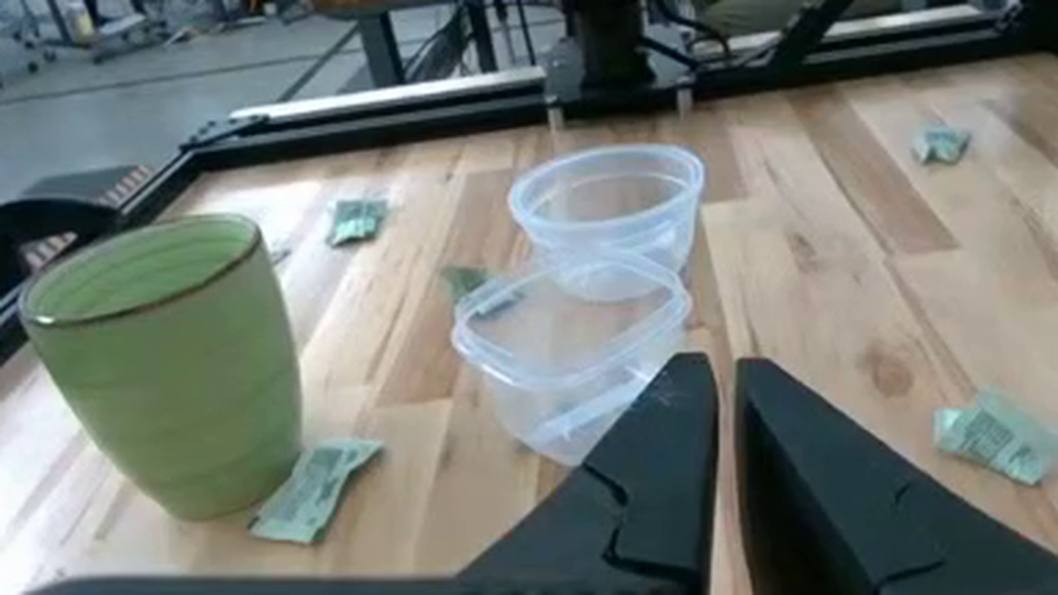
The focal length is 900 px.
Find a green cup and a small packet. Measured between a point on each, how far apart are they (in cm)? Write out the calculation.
Green cup: pixel (152, 312), depth ≈ 32.3 cm
Small packet: pixel (984, 433), depth ≈ 35.4 cm
Offset across the image ≈ 31.8 cm
Depth offset = 35.4 − 32.3 = 3.1 cm
Straight-line distance = √(offset across the image² + depth offset²) = √(31.8² + 3.1²) = 32.0 cm
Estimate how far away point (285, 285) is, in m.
0.57
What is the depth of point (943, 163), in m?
0.59
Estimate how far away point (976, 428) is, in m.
0.36
